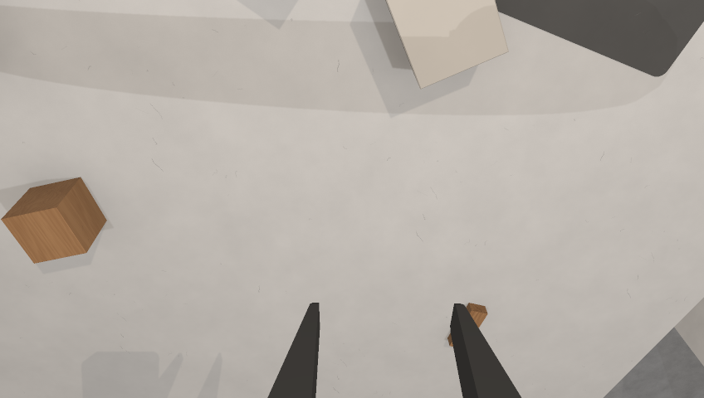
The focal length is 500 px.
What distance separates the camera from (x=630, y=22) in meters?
0.432

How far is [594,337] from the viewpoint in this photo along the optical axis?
0.655 meters

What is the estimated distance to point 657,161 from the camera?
510 millimetres

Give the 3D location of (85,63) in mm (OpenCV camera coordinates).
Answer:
(-229, -117, 433)

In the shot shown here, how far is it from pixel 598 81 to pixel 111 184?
0.474m

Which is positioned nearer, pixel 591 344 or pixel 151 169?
pixel 151 169

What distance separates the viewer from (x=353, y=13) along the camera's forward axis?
16.49 inches

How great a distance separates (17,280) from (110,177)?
0.620ft

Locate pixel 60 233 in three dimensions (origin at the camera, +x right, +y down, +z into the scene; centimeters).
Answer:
(-26.8, 3.2, 46.4)

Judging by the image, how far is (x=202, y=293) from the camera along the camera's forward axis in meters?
0.585

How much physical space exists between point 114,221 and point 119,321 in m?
0.149

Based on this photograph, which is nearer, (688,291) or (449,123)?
(449,123)

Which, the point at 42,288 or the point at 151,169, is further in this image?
the point at 42,288

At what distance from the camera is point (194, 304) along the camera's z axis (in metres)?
0.593

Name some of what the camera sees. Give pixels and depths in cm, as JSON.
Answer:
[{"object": "box", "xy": [447, 36], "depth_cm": 38.4}, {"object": "block", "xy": [56, 220], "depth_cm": 45.6}]

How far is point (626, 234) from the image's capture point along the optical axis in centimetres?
56.1

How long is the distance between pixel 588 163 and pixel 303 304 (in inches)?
13.77

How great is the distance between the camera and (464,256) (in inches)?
22.42
